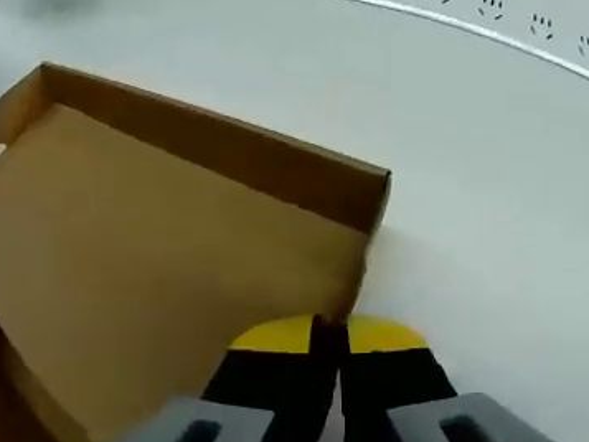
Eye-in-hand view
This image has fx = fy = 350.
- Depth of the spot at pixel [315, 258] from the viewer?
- Approx. 17.6 cm
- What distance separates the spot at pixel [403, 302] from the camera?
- Approx. 17.7 cm
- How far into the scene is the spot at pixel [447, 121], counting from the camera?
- Approx. 18.8 cm
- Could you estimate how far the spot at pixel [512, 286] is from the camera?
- Approx. 16.2 cm
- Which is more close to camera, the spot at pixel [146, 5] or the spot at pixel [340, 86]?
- The spot at pixel [340, 86]
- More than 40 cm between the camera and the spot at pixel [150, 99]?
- No
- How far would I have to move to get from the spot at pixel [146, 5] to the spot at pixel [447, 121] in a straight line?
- Approx. 31.8 cm
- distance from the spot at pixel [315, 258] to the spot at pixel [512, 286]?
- Approx. 10.9 cm
